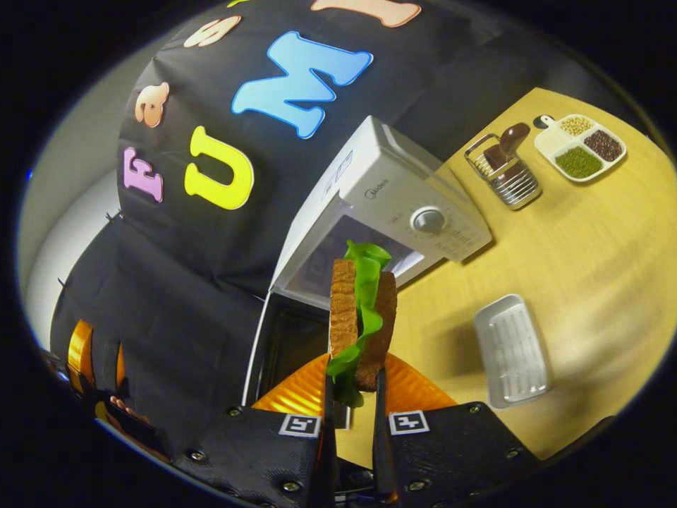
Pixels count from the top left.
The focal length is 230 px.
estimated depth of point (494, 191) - 10.9 inches
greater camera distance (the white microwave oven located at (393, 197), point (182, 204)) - point (182, 204)
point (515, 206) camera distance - 10.4 inches
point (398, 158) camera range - 9.3 inches
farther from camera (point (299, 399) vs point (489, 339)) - point (489, 339)
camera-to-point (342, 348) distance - 4.4 inches
